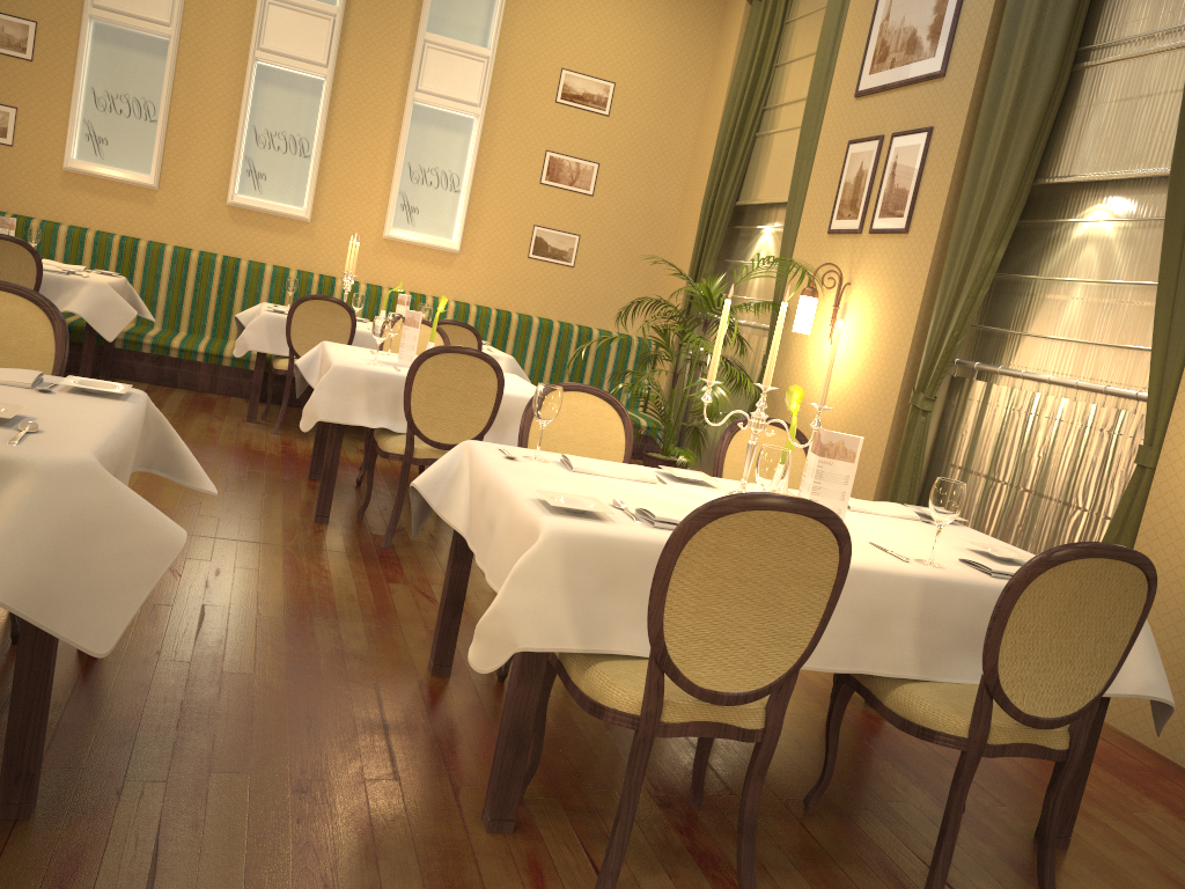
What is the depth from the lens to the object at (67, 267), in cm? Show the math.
Edge pixels: (42, 264), (86, 266)
Real size across the line of sight ~ 30.6 cm
Size in pixels = sqrt((86 - 42)**2 + (266 - 264)**2) = 44 px
Focal length ~ 1030 px
Distance = focal length * real size / size in pixels = 1030 * 30.6 / 44 = 716.3 cm
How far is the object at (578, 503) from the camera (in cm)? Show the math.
Edge pixels: (539, 498), (610, 508)
Real size across the line of sight ~ 17.3 cm
Size in pixels = sqrt((610 - 539)**2 + (508 - 498)**2) = 72 px
Distance = focal length * real size / size in pixels = 1030 * 17.3 / 72 = 247.5 cm
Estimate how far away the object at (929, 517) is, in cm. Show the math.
Edge pixels: (911, 508), (966, 519)
Real size across the line of sight ~ 19.6 cm
Size in pixels = sqrt((966 - 911)**2 + (519 - 508)**2) = 56 px
Distance = focal length * real size / size in pixels = 1030 * 19.6 / 56 = 360.5 cm
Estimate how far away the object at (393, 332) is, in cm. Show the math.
Edge pixels: (395, 310), (390, 352)
Real size across the line of sight ~ 22.5 cm
Size in pixels = sqrt((395 - 390)**2 + (352 - 310)**2) = 42 px
Distance = focal length * real size / size in pixels = 1030 * 22.5 / 42 = 551.8 cm
